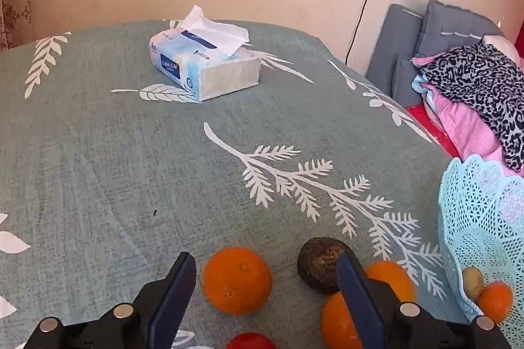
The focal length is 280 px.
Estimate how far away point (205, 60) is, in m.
0.263
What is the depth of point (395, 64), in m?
1.311
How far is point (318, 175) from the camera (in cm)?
25.0
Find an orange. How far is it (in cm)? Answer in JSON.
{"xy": [237, 280], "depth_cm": 13.9}
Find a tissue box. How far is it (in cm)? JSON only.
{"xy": [204, 64], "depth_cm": 26.1}
